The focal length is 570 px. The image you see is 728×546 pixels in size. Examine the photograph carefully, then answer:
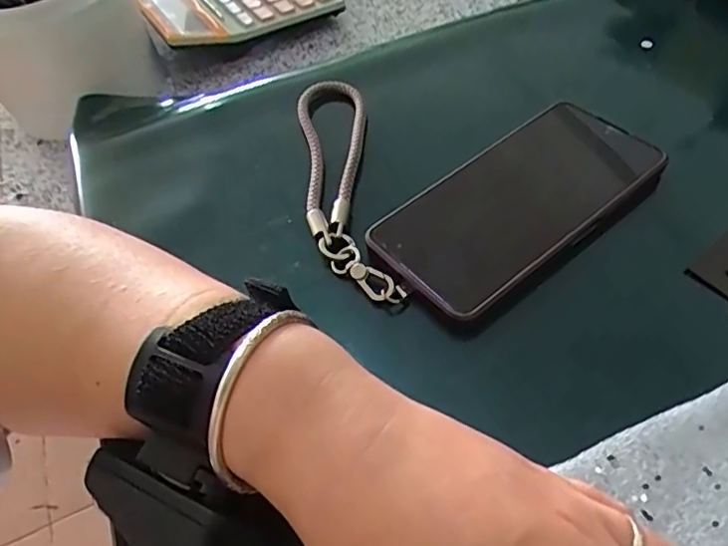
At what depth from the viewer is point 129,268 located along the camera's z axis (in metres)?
0.23

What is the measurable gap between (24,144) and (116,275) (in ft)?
1.04

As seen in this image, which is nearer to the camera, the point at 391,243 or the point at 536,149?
the point at 391,243

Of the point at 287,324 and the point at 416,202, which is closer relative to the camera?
the point at 287,324

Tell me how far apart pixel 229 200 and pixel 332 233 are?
0.07 meters

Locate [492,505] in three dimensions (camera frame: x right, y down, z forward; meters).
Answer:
(0.036, 0.065, 0.159)

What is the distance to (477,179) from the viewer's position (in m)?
0.32

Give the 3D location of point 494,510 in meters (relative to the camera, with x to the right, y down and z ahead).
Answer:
(0.036, 0.066, 0.158)

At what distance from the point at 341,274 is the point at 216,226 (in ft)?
0.28

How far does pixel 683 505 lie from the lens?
21.6 centimetres

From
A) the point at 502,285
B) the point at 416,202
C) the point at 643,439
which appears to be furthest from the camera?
the point at 416,202

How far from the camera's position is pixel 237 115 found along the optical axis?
423mm

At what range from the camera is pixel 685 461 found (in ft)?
0.74

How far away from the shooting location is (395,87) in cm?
40.9

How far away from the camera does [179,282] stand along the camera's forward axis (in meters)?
0.22

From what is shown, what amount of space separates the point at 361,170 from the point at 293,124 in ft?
0.22

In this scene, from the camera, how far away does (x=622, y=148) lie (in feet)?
1.07

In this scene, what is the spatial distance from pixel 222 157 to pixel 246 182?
30mm

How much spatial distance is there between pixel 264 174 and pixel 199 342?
7.34 inches

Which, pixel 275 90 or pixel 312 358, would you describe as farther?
pixel 275 90

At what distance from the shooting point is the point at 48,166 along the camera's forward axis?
1.488ft

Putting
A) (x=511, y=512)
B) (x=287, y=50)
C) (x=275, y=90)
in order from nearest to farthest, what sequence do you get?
(x=511, y=512)
(x=275, y=90)
(x=287, y=50)

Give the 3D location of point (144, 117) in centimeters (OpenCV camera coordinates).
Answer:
(-15.7, -11.2, 40.8)
